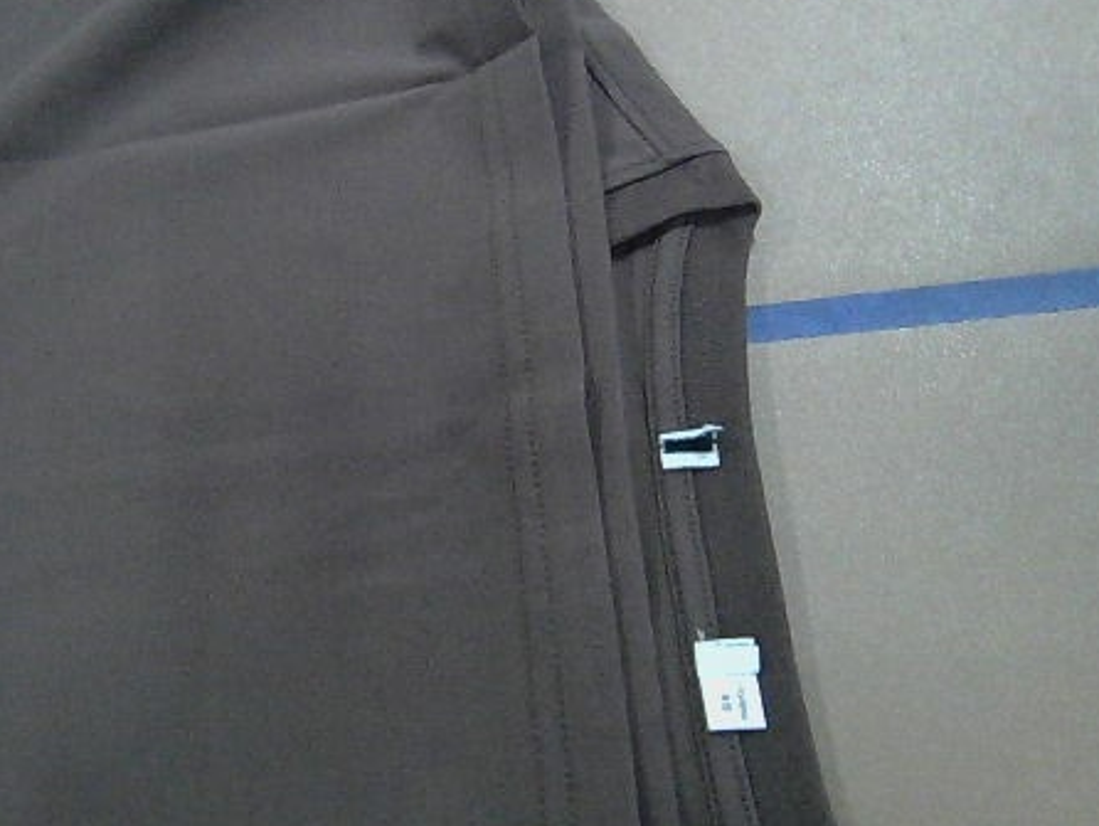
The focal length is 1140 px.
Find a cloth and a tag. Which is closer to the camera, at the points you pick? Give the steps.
Cloth: at (166, 583), depth ~ 28.8 cm
Tag: at (723, 659), depth ~ 24.4 cm
Depths: 24.4 < 28.8
Closer: tag
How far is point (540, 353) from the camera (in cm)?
28.5
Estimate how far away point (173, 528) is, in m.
0.294
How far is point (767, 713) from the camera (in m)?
0.239
